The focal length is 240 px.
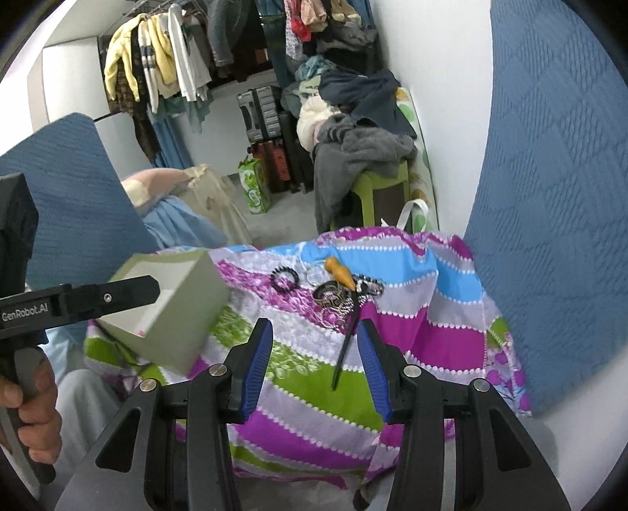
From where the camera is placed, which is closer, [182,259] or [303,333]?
[303,333]

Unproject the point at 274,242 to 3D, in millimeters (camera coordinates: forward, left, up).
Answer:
(1309, 201, 109)

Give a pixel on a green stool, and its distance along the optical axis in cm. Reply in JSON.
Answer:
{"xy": [377, 193], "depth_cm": 73.7}

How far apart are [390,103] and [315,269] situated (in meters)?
0.841

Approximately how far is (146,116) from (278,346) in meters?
1.841

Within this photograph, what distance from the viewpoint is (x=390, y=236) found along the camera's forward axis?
16.16 inches

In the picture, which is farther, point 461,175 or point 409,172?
point 409,172

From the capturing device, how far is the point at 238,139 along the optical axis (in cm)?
210.6

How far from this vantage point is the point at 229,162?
7.540 ft

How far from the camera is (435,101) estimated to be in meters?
0.549

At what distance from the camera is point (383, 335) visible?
0.305 m

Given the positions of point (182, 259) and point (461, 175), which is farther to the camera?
point (461, 175)

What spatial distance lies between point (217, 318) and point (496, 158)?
50.9 cm

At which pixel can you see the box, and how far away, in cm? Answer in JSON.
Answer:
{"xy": [173, 315], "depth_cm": 28.2}

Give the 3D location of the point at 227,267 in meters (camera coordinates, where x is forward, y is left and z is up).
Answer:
(0.457, 0.166, -0.010)

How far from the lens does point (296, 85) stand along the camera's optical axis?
1362mm

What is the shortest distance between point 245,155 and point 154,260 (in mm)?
2139

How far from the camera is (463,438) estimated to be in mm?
48

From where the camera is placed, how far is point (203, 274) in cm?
34.6
